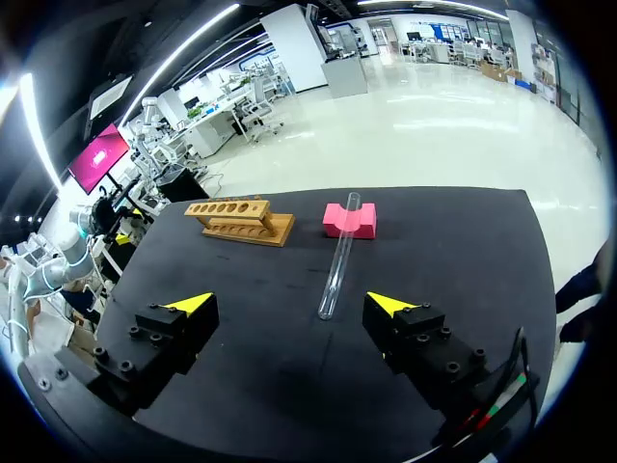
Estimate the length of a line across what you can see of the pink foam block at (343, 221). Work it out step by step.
True size ≈ 8.2 cm
Opposite edges: (323, 221), (376, 221)
Size in the image = 376 - 323 = 53 px
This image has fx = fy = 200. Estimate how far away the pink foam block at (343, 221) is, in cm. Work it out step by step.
Distance from the camera = focal length · true size / size in the image = 200 · 8.2 / 53 = 30.9 cm
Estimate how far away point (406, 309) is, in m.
0.07
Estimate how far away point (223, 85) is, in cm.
362.3
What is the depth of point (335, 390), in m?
0.18
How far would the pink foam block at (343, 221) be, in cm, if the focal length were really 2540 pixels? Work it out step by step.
Distance from the camera = focal length · true size / size in the image = 2540 · 8.2 / 53 = 393.0 cm
